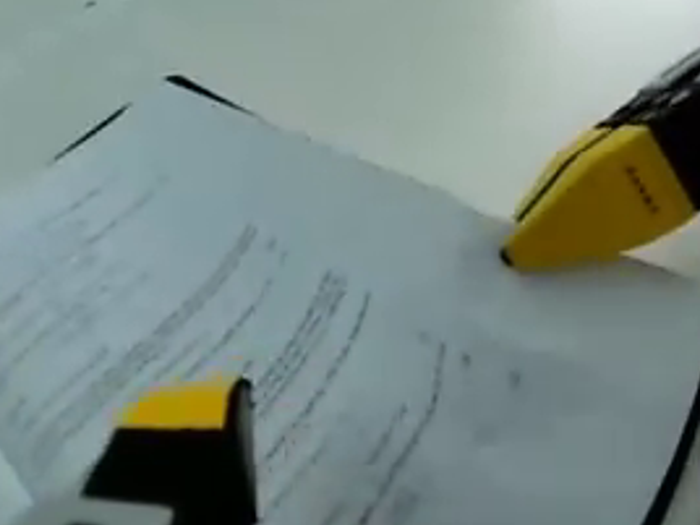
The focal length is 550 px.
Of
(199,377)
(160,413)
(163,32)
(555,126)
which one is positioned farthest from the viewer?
(163,32)

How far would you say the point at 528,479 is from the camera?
0.150m

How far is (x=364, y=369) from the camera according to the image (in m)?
0.182

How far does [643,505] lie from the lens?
0.137m

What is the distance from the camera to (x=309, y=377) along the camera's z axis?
18.3cm

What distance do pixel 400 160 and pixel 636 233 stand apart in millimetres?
141

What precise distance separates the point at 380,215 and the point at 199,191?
0.277ft

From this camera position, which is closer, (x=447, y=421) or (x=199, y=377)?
(x=447, y=421)

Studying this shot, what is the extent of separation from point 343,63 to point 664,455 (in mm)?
259

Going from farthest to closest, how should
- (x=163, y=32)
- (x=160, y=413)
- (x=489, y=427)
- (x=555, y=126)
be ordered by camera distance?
(x=163, y=32)
(x=555, y=126)
(x=489, y=427)
(x=160, y=413)

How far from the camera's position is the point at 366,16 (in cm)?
33.5

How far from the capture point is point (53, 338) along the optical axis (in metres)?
0.200

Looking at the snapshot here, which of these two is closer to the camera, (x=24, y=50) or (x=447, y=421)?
(x=447, y=421)

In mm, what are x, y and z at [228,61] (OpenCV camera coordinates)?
(-79, -118, 319)

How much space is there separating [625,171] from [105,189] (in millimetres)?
228

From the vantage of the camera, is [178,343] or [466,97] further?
[466,97]

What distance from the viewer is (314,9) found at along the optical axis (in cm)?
34.9

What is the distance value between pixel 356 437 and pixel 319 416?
14 millimetres

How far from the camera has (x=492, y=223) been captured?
8.32 inches

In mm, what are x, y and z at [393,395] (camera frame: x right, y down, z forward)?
(12, 43, 174)

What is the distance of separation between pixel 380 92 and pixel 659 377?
200mm

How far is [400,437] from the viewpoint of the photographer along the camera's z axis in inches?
6.51

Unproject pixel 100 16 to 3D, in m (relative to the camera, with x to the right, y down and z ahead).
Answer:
(-0.213, -0.179, 0.383)
